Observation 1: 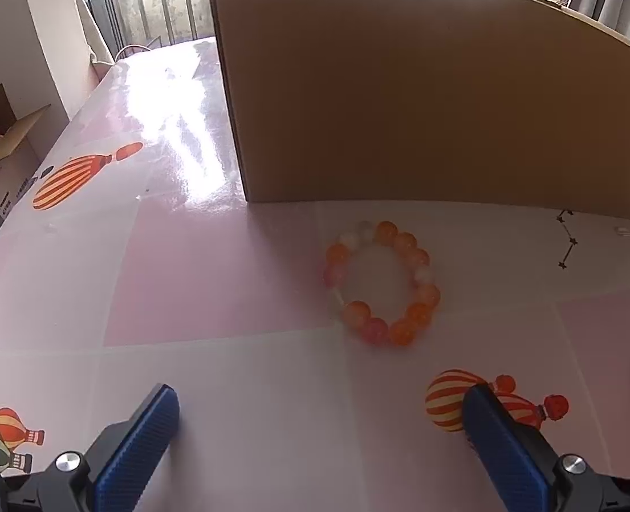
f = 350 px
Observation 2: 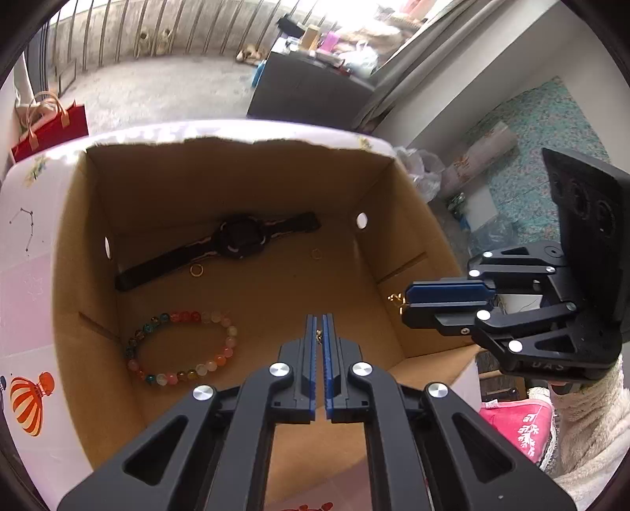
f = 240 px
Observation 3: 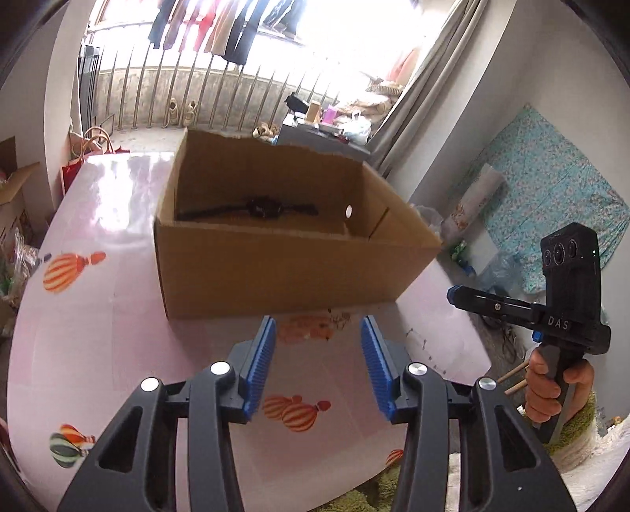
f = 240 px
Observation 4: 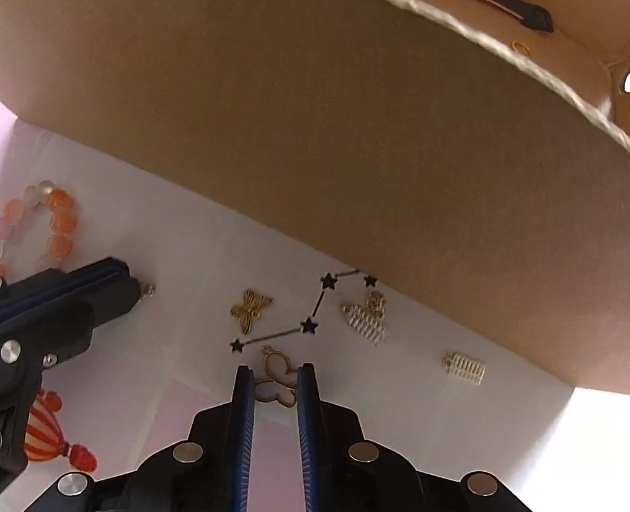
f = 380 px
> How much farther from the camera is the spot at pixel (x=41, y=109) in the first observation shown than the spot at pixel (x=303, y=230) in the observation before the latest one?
34.7 centimetres.
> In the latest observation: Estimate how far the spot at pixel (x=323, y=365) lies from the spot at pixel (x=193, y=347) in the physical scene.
~5.8 centimetres.
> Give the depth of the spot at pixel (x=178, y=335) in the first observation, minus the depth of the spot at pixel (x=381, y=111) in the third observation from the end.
-119.5 centimetres.
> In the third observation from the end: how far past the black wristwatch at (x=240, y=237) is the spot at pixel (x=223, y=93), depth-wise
~91.7 centimetres.
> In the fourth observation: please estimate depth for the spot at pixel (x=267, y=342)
~16.5 centimetres.
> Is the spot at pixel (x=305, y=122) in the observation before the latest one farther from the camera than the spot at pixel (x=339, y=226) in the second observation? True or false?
True.
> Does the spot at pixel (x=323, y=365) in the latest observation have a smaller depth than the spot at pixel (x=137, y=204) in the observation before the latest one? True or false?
True.
